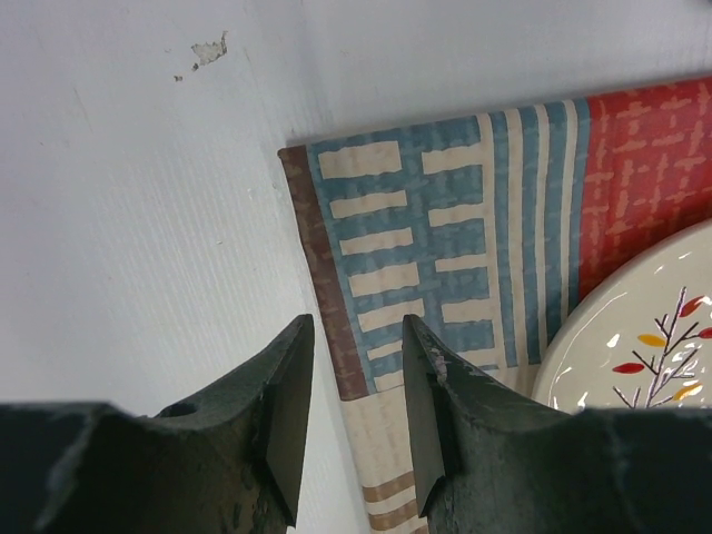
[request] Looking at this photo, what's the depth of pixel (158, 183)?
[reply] 19.2 cm
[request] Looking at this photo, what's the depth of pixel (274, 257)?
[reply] 20.4 cm
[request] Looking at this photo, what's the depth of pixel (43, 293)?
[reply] 21.7 cm
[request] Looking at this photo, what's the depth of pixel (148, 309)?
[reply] 21.9 cm
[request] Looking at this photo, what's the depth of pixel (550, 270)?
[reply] 19.8 cm
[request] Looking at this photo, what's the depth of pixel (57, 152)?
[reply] 18.8 cm
